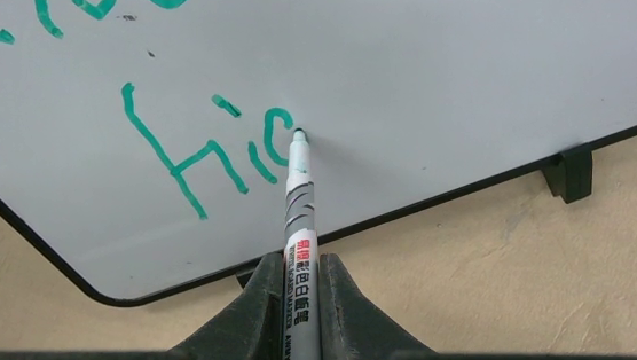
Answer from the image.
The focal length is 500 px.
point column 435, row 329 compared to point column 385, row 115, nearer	point column 385, row 115
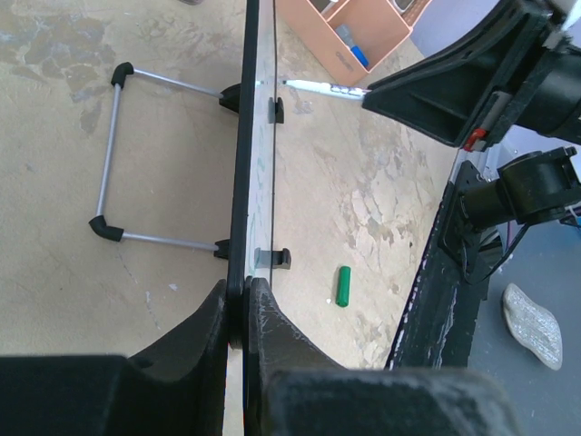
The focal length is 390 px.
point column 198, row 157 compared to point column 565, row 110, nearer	point column 565, row 110
